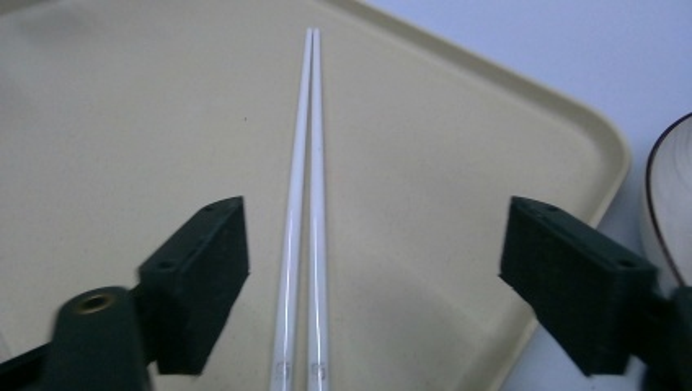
Q: Taking the chopsticks @ (317, 202) as the closer one, how much farther is pixel (640, 103)? Tell me briefly.
A: Approximately 4.6 centimeters.
Q: What's the distance to pixel (568, 121) from the camera position? Answer in a sentence.
A: It's about 18.9 centimeters away.
Q: If I'm looking through this camera, how far away is pixel (84, 285)? Tell me briefly.
A: Roughly 13.6 centimeters.
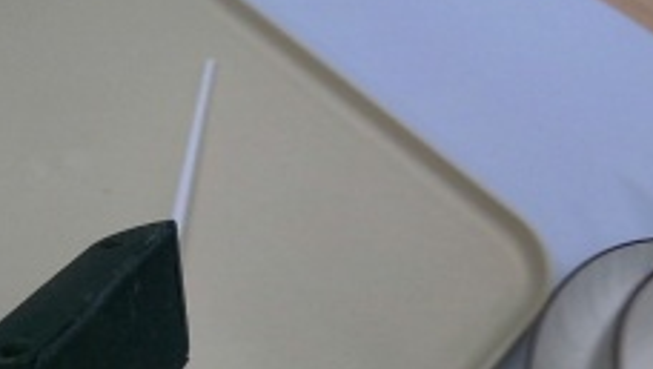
Q: What's the distance to the chopstick @ (190, 155) from the camera position? Answer in a sentence.
A: It's about 28.7 centimeters away.
Q: If I'm looking through this camera, how far away is pixel (233, 135)? Tell me briefly.
A: Roughly 29.8 centimeters.
